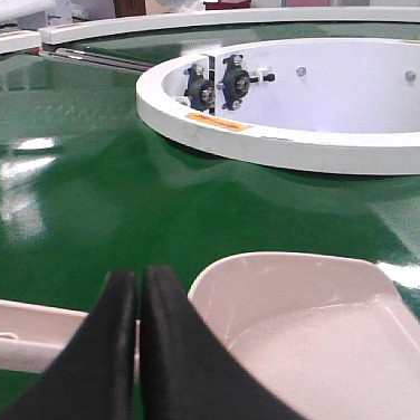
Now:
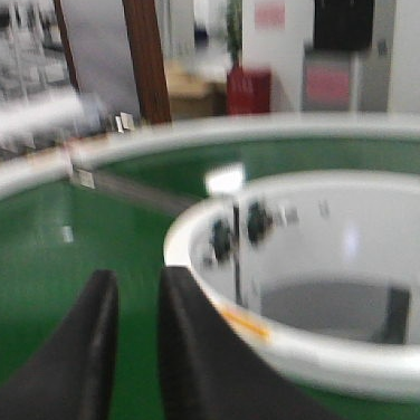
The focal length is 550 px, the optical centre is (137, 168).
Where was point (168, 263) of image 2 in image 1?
[140, 91]
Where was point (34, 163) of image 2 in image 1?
[1, 36]
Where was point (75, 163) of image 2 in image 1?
[45, 37]
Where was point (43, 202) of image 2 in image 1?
[10, 68]
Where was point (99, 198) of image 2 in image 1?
[70, 65]
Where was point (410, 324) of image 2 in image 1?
hidden
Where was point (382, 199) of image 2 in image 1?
[361, 55]
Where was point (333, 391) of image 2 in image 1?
[307, 173]
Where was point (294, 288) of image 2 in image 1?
hidden
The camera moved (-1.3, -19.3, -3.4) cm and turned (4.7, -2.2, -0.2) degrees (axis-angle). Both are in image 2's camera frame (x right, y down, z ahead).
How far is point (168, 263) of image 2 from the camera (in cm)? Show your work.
In image 1: (140, 91)
Lens distortion: small
With the camera's turn undone = (140, 91) rotated by (-4.7, 2.2, 0.2) degrees = (161, 137)
Parallax in y = 137 − 263 = -126 px
Pixels from centre = 137 − 168 = -31 px
Depth = (focal length × move down − pixels from centre × move ahead) ÷ parallax = (550 × (-19.3) − (-31) × (-3.4)) ÷ (-126) = (-10615 − 105.4) ÷ (-126) = -10720.4 ÷ (-126) = 85.1 cm
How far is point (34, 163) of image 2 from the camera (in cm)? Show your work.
In image 1: (1, 36)
Lens distortion: small
With the camera's turn undone = (1, 36) rotated by (-4.7, 2.2, 0.2) degrees = (26, 83)
Parallax in y = 83 − 163 = -80 px
Pixels from centre = 83 − 168 = -85 px
Depth = (focal length × move down − pixels from centre × move ahead) ÷ parallax = (550 × (-19.3) − (-85) × (-3.4)) ÷ (-80) = (-10615 − 289) ÷ (-80) = -10904 ÷ (-80) = 136.3 cm
